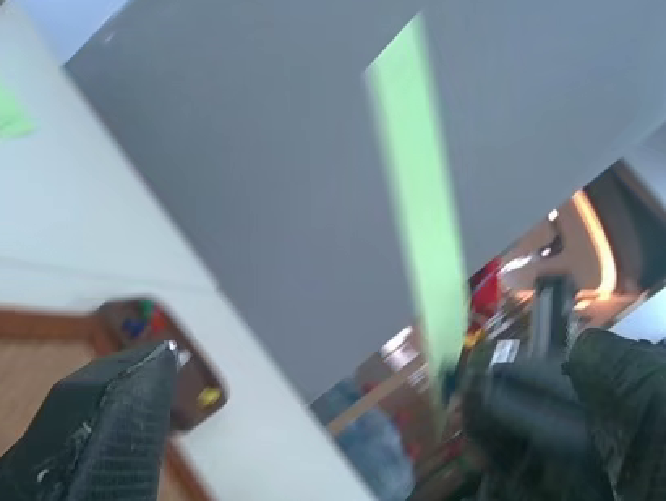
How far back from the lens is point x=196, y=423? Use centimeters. 36.1 cm
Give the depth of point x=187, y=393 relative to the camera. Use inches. 14.4 in
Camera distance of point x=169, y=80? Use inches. 34.1 in
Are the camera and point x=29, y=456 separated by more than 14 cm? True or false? false
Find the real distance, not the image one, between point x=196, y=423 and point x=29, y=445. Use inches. 12.2 in
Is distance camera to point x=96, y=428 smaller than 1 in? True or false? false
